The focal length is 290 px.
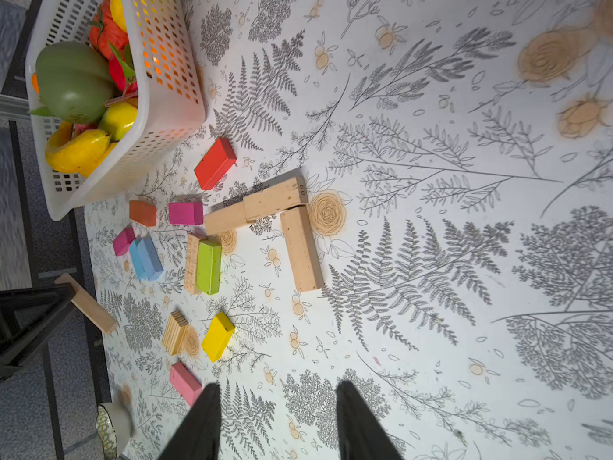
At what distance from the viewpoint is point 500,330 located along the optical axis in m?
0.218

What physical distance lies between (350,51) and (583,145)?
0.171 meters

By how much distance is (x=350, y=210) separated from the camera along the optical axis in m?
0.270

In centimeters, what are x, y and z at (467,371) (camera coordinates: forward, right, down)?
(23.1, 11.6, 9.7)

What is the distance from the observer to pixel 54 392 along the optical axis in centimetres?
57.0

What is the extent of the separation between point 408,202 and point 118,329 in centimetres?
59.8

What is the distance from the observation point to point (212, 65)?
13.89 inches

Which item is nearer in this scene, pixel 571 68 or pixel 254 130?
pixel 571 68

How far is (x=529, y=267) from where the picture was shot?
0.207 meters

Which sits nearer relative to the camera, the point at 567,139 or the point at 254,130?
the point at 567,139

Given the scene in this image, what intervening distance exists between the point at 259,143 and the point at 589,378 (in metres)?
0.308

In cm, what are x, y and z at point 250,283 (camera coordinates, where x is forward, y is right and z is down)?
(34.6, -6.8, 6.0)

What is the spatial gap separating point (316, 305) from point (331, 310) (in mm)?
18

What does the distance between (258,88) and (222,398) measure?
1.220ft

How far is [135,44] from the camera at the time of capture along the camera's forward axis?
0.254 meters

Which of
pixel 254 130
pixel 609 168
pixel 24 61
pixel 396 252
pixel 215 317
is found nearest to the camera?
pixel 609 168

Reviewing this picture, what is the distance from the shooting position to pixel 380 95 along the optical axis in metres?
0.249

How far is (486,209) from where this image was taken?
21.7 cm

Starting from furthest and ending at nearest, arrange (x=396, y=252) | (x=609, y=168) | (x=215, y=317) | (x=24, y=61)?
(x=24, y=61) → (x=215, y=317) → (x=396, y=252) → (x=609, y=168)

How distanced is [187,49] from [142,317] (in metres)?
0.413

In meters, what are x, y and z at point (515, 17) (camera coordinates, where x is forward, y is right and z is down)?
(0.202, 0.129, -0.125)

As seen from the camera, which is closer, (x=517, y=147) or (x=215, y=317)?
(x=517, y=147)

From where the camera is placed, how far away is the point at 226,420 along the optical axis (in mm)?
390
